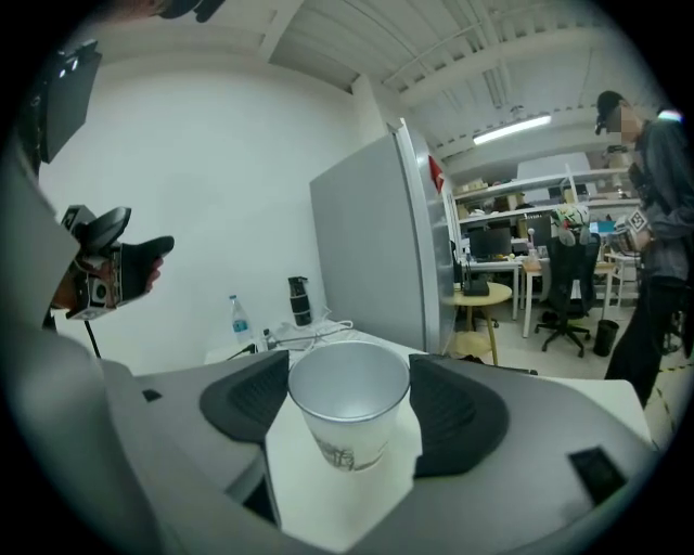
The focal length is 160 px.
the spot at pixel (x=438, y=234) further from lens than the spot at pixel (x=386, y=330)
no

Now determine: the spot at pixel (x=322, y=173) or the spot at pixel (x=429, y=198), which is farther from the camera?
the spot at pixel (x=322, y=173)

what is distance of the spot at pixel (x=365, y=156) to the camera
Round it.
22 in

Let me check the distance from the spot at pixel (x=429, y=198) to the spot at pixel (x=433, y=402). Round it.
23 in

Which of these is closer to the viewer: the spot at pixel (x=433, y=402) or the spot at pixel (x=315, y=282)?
the spot at pixel (x=433, y=402)

